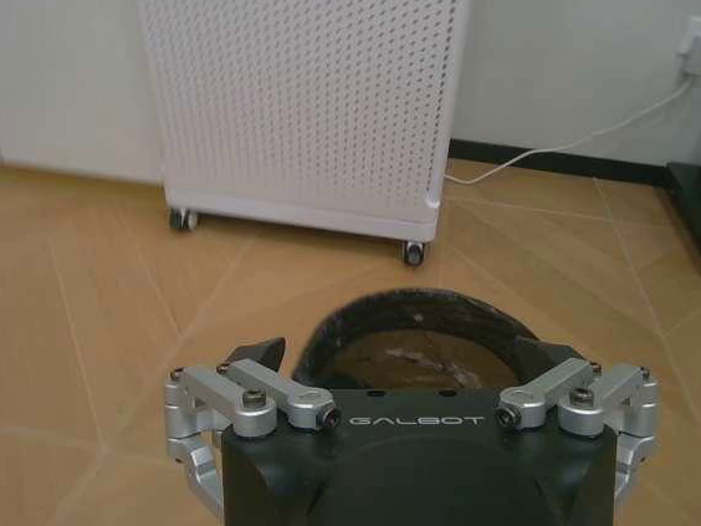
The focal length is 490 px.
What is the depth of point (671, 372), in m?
0.810
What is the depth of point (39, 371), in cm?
74.3
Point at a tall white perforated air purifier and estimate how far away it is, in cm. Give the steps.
Pixel: (303, 47)
Edge pixels: (155, 96), (454, 96)
Size in pixels = 454 - 155 = 299 px
Actual size ≈ 54.0 cm
Depth = focal length · actual size / size in pixels = 490 · 54.0 / 299 = 88.5 cm
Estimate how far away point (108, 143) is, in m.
1.030
